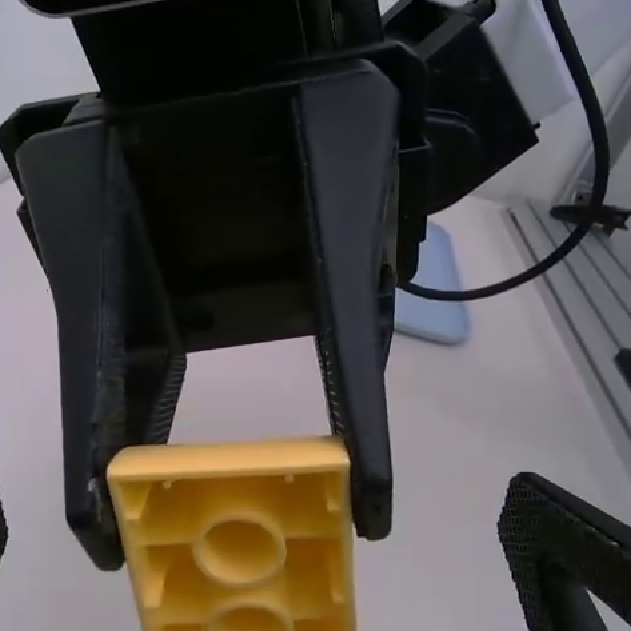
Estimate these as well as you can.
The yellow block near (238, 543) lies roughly 22 millimeters from the fingertips.
